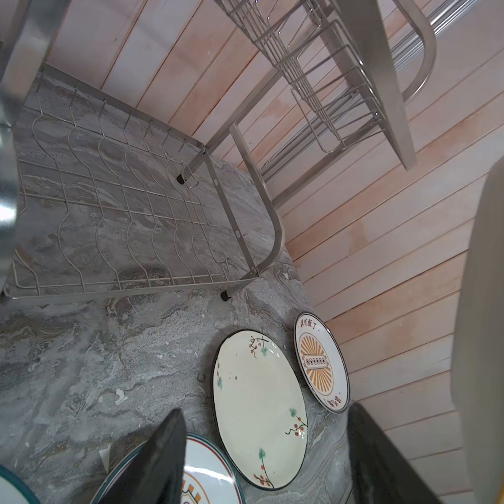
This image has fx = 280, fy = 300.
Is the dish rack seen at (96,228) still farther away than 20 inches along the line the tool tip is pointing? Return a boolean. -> False
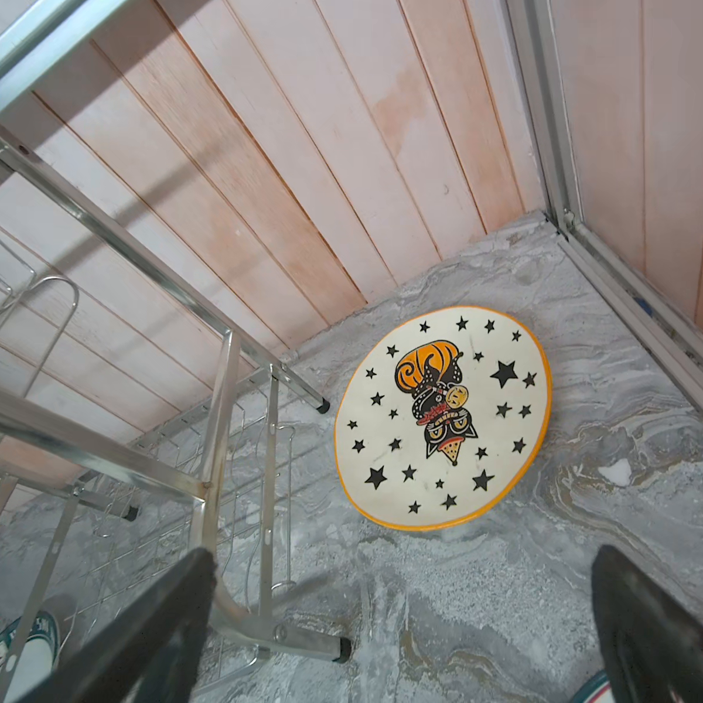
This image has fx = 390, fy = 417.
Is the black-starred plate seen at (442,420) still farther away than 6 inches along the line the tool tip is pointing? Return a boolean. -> True
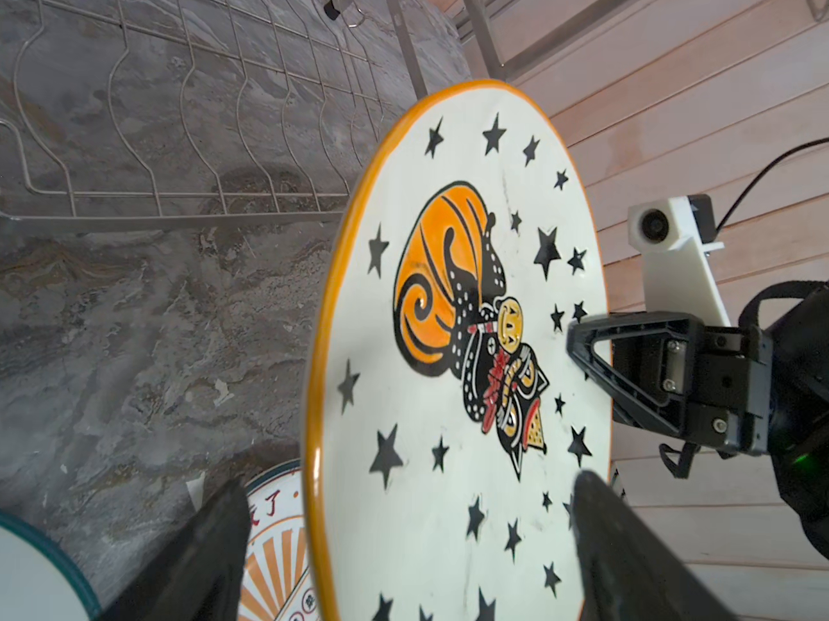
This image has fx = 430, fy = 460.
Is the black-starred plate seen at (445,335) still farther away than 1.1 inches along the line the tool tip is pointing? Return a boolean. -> True
